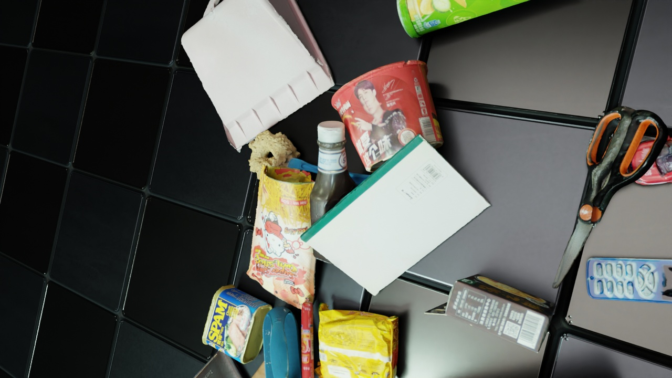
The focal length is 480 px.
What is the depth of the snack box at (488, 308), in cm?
57.0
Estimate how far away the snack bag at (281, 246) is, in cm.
73.4
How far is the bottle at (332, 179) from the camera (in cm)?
66.6
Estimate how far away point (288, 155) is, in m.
0.73
